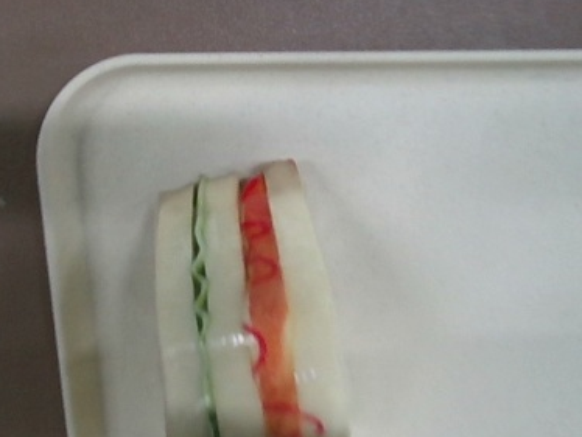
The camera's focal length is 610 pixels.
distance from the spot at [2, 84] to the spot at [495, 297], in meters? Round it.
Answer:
0.19 m.
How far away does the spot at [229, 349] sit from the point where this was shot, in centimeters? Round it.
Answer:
15 cm.
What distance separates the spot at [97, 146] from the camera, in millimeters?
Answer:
197 mm.
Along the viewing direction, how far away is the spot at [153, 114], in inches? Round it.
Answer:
8 in.
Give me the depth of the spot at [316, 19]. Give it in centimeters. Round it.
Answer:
20 cm.
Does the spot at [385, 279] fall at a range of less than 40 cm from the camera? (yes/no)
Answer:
Yes.
